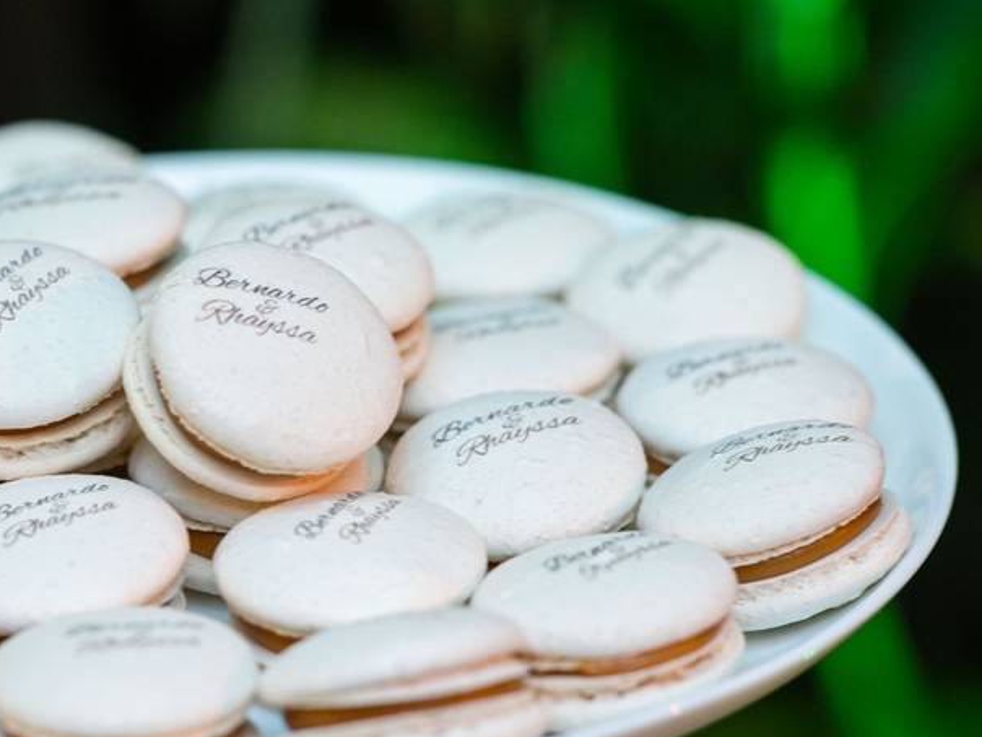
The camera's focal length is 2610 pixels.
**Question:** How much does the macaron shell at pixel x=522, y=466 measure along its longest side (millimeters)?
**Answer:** 47

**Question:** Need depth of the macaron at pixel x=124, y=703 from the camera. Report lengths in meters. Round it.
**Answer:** 0.41

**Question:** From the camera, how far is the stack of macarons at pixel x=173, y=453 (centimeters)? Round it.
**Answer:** 46

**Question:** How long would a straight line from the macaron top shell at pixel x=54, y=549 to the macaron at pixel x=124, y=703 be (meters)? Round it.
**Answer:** 0.05

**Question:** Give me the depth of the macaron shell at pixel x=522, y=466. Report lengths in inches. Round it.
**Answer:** 19

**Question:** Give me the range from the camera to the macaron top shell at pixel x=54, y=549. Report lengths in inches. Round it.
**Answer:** 18

